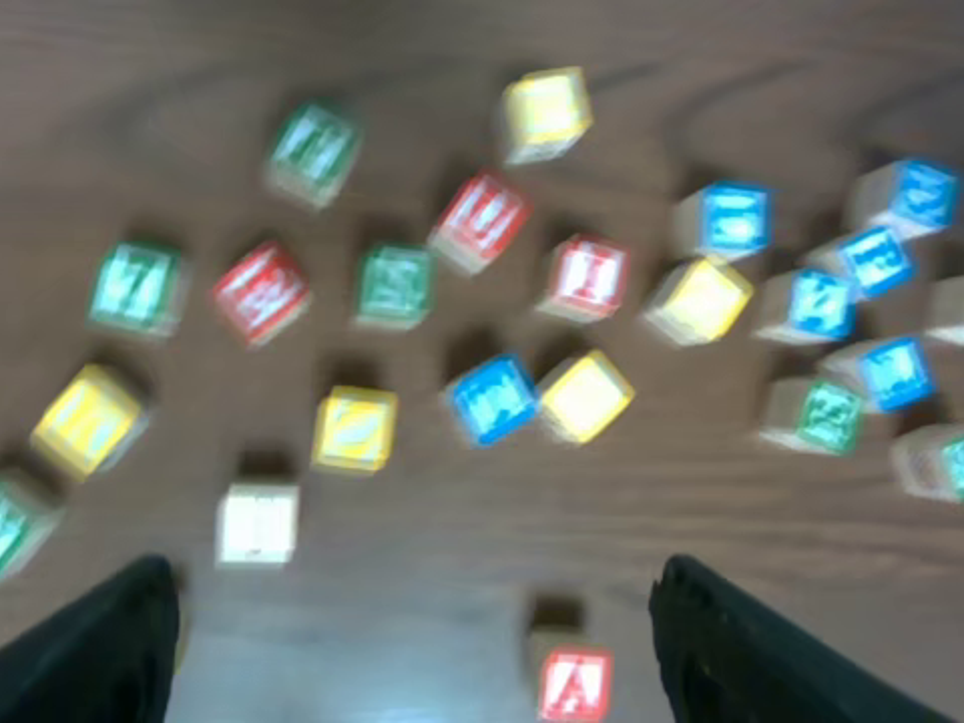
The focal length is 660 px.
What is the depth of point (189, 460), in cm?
31.0
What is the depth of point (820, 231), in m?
0.357
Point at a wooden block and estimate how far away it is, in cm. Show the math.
Location: (902, 199)
Edge pixels: (896, 231), (912, 159)
Apparent span = sqrt((912 - 896)**2 + (231 - 159)**2) = 74 px
Real span ~ 3.7 cm
Distance from the camera = focal length * real span / apparent span = 660 * 3.7 / 74 = 33.0 cm
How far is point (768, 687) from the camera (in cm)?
6.6
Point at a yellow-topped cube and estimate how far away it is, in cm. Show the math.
Location: (587, 394)
Edge pixels: (556, 368), (607, 425)
Apparent span = sqrt((607 - 556)**2 + (425 - 368)**2) = 76 px
Real span ~ 3.5 cm
Distance from the camera = focal length * real span / apparent span = 660 * 3.5 / 76 = 30.4 cm
